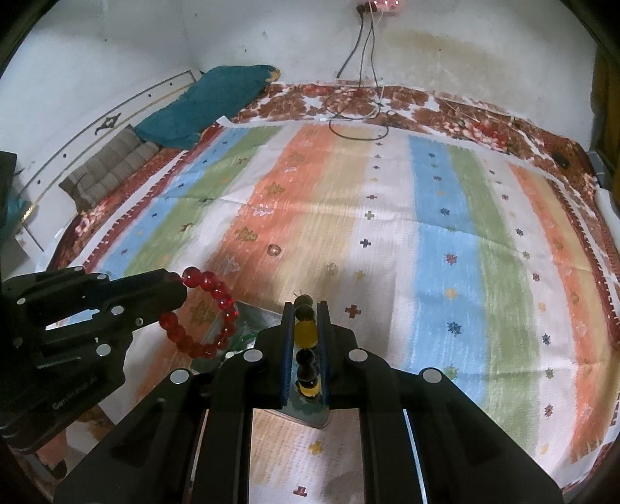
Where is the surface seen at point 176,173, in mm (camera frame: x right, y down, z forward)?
(-377, -229, 574)

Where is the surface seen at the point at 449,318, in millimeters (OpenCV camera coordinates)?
(183, 84, 265)

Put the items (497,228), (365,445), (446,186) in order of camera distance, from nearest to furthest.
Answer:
(365,445) → (497,228) → (446,186)

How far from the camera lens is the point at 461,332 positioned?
0.250 m

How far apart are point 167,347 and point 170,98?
1161 millimetres

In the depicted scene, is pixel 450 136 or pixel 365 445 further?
pixel 450 136

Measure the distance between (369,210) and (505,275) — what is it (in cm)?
26.7

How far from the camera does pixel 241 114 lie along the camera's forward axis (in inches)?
31.05

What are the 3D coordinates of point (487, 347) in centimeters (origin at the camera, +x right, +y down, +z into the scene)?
(23.3, 12.3, 22.9)

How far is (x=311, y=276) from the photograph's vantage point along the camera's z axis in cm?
33.2

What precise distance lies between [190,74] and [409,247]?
1.335 metres

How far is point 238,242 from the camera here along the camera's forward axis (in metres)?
0.376

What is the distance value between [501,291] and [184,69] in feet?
4.928

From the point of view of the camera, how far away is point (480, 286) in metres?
0.288

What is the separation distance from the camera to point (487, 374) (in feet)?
0.677

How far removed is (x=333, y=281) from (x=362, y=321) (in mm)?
70

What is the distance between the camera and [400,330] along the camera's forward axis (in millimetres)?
262

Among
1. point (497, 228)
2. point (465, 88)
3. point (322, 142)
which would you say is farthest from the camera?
point (465, 88)

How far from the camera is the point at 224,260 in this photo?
35.3 centimetres

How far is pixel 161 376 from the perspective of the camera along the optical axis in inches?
9.16

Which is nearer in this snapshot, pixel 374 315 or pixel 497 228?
pixel 374 315

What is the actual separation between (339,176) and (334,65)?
71.9 cm

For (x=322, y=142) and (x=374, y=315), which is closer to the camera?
(x=374, y=315)
